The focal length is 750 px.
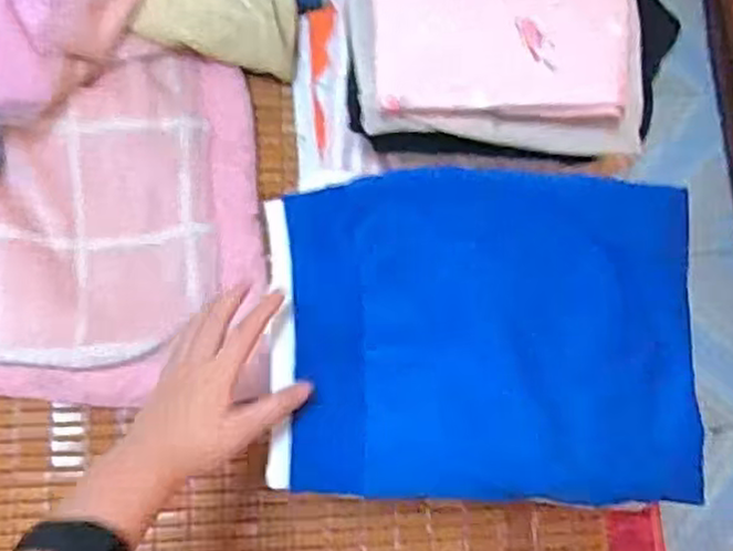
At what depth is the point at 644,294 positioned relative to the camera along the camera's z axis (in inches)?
23.36

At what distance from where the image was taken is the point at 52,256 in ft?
2.33

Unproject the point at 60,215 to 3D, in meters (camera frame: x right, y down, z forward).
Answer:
(-0.295, -0.057, 0.719)

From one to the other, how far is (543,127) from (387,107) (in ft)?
0.43

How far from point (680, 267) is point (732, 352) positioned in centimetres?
88.7

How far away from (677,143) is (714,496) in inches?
26.31

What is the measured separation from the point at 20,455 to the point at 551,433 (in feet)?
1.59

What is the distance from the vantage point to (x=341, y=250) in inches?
22.96

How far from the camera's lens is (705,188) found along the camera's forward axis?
55.98 inches

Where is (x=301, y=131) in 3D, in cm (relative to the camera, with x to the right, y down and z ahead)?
(-6.9, -14.8, 79.1)

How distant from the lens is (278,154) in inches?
31.08

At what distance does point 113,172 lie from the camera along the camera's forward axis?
0.73 m

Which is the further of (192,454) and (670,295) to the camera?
(670,295)

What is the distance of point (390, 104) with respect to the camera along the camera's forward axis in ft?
1.90

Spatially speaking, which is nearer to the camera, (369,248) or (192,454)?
(192,454)

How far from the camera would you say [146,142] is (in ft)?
2.43

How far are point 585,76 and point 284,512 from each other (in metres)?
0.47

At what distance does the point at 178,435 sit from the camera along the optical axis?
18.78 inches

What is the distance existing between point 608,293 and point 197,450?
0.33 meters

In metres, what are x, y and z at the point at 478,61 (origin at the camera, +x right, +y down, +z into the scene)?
(0.087, -0.167, 0.604)
